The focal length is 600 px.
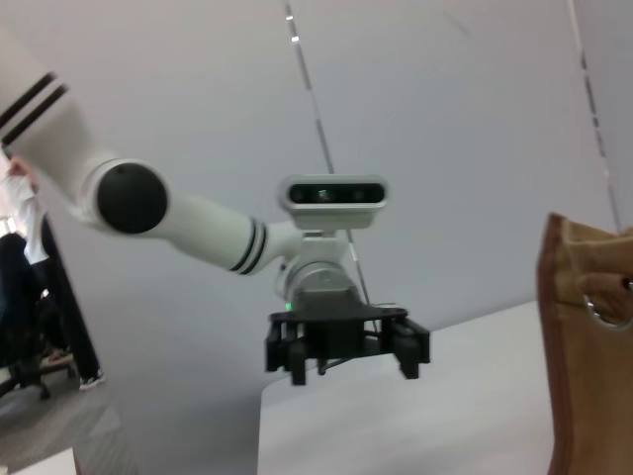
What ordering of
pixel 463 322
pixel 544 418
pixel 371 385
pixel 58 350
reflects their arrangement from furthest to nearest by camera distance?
pixel 58 350 > pixel 463 322 > pixel 371 385 > pixel 544 418

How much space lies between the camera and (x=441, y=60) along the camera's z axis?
0.889m

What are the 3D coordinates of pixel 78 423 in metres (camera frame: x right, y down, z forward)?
(-1.427, 1.077, 3.534)

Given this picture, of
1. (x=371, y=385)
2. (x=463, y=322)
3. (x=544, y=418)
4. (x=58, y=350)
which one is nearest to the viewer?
(x=544, y=418)

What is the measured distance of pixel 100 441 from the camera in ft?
10.271

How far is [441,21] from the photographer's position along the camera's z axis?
34.69 inches

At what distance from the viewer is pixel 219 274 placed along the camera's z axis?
0.870m

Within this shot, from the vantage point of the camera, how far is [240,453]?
0.915 metres

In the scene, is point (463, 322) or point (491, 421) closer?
point (491, 421)

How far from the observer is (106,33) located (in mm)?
807

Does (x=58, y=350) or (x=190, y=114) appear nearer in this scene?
(x=190, y=114)

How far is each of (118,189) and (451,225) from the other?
1.936 ft

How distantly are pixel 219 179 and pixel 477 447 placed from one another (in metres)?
0.494

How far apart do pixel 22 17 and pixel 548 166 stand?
0.776 metres

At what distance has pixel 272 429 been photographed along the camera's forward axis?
0.750 metres

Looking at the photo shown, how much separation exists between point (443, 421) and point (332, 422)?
136 millimetres

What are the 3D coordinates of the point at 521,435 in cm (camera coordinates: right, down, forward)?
(20.0, 19.8, 60.7)

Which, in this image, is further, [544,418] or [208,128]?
[208,128]

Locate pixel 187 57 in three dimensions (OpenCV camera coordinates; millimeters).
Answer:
(-186, -249, 830)

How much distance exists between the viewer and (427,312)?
94.0cm

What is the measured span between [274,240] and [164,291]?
34.6 centimetres

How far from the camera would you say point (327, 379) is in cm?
85.6

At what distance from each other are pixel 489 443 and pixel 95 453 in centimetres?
284.4
